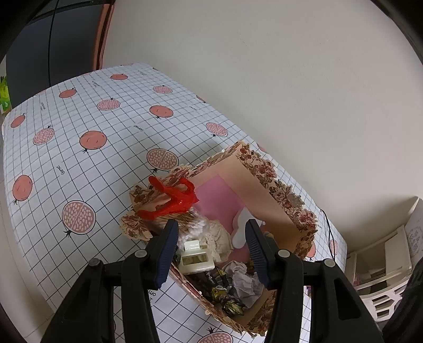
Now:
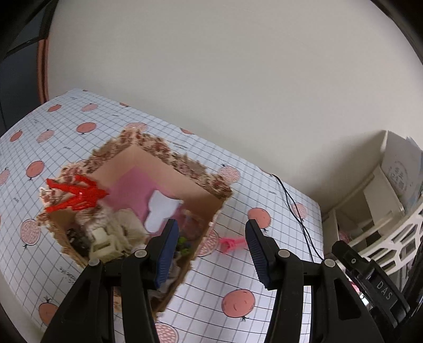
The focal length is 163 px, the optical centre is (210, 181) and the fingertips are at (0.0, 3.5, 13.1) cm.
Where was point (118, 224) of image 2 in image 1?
[210, 236]
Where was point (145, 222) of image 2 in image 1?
[232, 237]
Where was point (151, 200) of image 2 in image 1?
[239, 216]
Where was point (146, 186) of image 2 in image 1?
[230, 199]
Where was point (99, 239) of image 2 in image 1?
[190, 251]
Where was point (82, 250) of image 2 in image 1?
[175, 263]
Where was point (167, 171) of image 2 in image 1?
[260, 192]
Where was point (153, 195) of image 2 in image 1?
[241, 211]
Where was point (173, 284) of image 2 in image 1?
[257, 301]
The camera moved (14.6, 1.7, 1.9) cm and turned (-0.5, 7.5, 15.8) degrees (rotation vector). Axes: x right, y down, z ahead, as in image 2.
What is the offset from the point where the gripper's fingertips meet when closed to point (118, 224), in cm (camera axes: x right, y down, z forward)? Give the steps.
Same point in image 1: (210, 236)
Lens distortion: too large to triangulate
Depth ≈ 23.4 cm
Right of the camera ≈ -15.5 cm
Down from the camera ≈ 7.1 cm
Offset = (right, down, depth) - fingertips = (-15.5, 7.1, 23.4) - (0.0, 3.5, 13.1) = (-15.5, 3.6, 10.3) cm
Is that point where the fingertips would close? no
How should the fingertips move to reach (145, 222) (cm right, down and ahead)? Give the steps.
Same point in image 1: (232, 237)
Lens distortion: too large to triangulate
Depth ≈ 27.0 cm
Right of the camera ≈ -11.9 cm
Down from the camera ≈ 7.4 cm
Offset = (right, down, depth) - fingertips = (-11.9, 7.4, 27.0) - (0.0, 3.5, 13.1) = (-11.9, 3.9, 13.9) cm
Is that point where the fingertips would close? no
